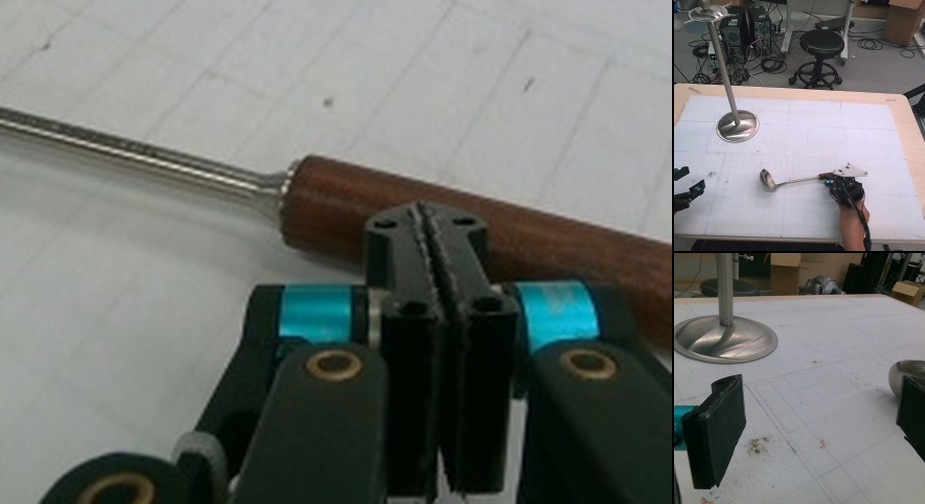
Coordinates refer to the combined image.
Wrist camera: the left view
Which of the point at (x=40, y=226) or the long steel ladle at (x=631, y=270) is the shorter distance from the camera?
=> The long steel ladle at (x=631, y=270) is closer to the camera.
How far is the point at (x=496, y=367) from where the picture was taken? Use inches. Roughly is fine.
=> 3 in, roughly.
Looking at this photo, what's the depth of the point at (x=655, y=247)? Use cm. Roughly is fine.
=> The point at (x=655, y=247) sits about 11 cm away.
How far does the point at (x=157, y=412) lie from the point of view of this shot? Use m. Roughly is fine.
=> That's 0.11 m.
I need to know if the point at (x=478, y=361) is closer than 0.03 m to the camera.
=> No
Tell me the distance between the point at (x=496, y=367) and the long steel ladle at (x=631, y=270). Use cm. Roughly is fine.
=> It comes to 4 cm.
